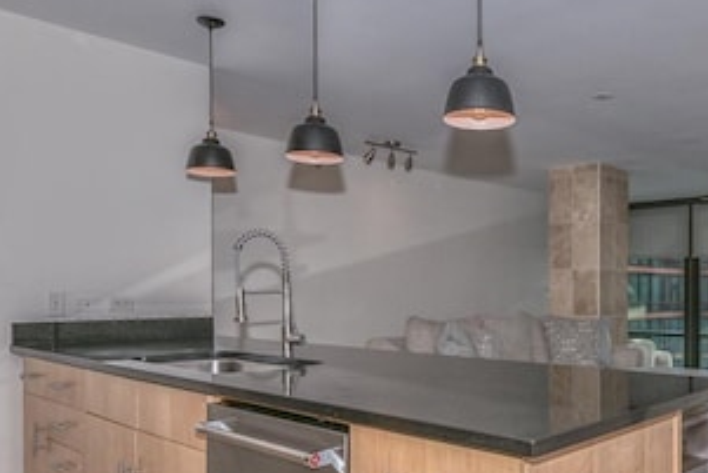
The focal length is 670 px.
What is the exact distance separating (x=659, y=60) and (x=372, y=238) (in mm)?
3601

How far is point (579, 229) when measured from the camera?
20.8ft

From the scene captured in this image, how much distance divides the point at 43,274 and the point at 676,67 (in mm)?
3379

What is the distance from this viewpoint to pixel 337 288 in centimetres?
630

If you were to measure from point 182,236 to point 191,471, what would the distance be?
79.0 inches

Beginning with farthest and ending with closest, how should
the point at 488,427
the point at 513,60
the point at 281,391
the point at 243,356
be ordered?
the point at 513,60
the point at 243,356
the point at 281,391
the point at 488,427

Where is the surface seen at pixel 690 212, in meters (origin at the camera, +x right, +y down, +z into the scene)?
(4.39, -0.31, 8.22)

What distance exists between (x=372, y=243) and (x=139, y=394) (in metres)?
4.42

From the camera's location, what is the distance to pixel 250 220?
18.8 feet

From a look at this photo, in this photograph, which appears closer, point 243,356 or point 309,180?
point 243,356

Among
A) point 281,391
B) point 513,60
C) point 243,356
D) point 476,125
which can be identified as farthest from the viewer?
point 513,60

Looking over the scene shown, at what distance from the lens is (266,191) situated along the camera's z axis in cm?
587

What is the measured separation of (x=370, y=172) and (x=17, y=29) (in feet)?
11.8

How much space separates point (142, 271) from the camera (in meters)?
3.72

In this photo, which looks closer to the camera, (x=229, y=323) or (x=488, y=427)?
(x=488, y=427)

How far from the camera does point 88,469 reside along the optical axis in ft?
8.65

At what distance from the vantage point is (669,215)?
27.7 feet

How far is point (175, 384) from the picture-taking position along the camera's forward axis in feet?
6.82

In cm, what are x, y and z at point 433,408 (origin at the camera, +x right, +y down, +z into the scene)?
(18, 38, 144)

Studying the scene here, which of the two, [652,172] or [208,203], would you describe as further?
[652,172]

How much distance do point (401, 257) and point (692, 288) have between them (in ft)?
13.6

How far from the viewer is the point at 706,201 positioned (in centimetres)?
800

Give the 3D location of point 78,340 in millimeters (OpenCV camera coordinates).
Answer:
(-1278, 512, 3446)
